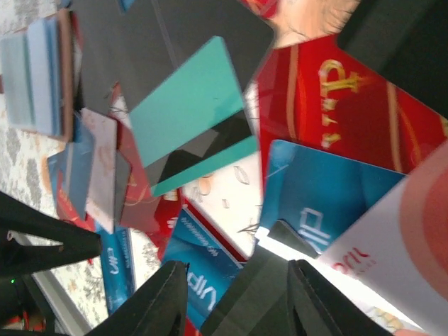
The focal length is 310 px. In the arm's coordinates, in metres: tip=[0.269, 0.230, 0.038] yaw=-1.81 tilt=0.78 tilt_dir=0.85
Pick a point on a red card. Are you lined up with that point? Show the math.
Red card: at (332, 108)
Spot straight below the gripper: (293, 249)
Offset right in the image ≈ 0.015 m
Offset up in the image ≈ 0.053 m
Image right, in the arm's axes = (cos(yaw), sin(yaw)) = (cos(-1.81), sin(-1.81)) = (-0.237, -0.972)
Image up, in the arm's axes = (-sin(yaw), cos(yaw)) = (0.972, -0.237)
Move = offset right × image right + offset up × image up = 0.015 × (-0.237, -0.972) + 0.053 × (0.972, -0.237) = (0.048, -0.027) m
New position = tip + move = (0.269, 0.230) + (0.048, -0.027) = (0.317, 0.203) m
Length of the move = √(0.048² + (-0.027)²) = 0.055 m
Lined up (within 0.02 m)? 0.055 ≥ 0.02, so no
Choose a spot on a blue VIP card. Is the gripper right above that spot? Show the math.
Blue VIP card: at (324, 188)
Spot straight below the gripper: (293, 249)
Offset right in the image ≈ 0.013 m
Offset up in the image ≈ 0.025 m
Image right, in the arm's axes = (cos(yaw), sin(yaw)) = (cos(-1.81), sin(-1.81)) = (-0.237, -0.972)
Image up, in the arm's axes = (-sin(yaw), cos(yaw)) = (0.972, -0.237)
Move = offset right × image right + offset up × image up = 0.013 × (-0.237, -0.972) + 0.025 × (0.972, -0.237) = (0.021, -0.019) m
New position = tip + move = (0.269, 0.230) + (0.021, -0.019) = (0.290, 0.211) m
Length of the move = √(0.021² + (-0.019)²) = 0.028 m
Lined up (within 0.02 m)? 0.028 ≥ 0.02, so no
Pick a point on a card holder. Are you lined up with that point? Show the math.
Card holder: at (15, 84)
Spot straight below the gripper: (293, 249)
Offset right in the image ≈ -0.317 m
Offset up in the image ≈ 0.099 m
Image right, in the arm's axes = (cos(yaw), sin(yaw)) = (cos(-1.81), sin(-1.81)) = (-0.237, -0.972)
Image up, in the arm's axes = (-sin(yaw), cos(yaw)) = (0.972, -0.237)
Move = offset right × image right + offset up × image up = -0.317 × (-0.237, -0.972) + 0.099 × (0.972, -0.237) = (0.171, 0.285) m
New position = tip + move = (0.269, 0.230) + (0.171, 0.285) = (0.440, 0.515) m
Length of the move = √(0.171² + 0.285²) = 0.332 m
Lined up (within 0.02 m)? 0.332 ≥ 0.02, so no
